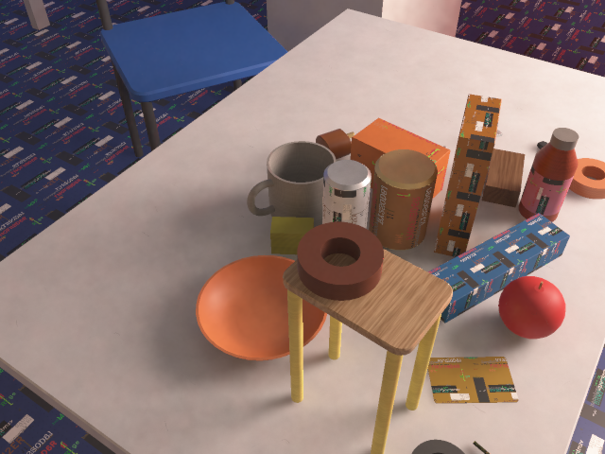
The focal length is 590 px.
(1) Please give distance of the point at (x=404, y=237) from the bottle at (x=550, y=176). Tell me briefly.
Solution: Roughly 19.7 cm.
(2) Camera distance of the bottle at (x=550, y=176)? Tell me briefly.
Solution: Close to 73.6 cm.
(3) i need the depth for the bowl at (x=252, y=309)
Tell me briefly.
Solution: 68.4 cm, roughly.
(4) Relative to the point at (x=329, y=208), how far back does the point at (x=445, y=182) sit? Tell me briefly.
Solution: I'd say 18.1 cm.
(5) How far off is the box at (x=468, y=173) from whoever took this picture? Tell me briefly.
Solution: The depth is 65.5 cm.
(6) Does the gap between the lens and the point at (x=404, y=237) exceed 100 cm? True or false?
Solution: False
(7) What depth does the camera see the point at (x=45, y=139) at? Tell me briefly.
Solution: Its depth is about 211.3 cm.
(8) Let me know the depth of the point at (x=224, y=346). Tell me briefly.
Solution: 63.1 cm.
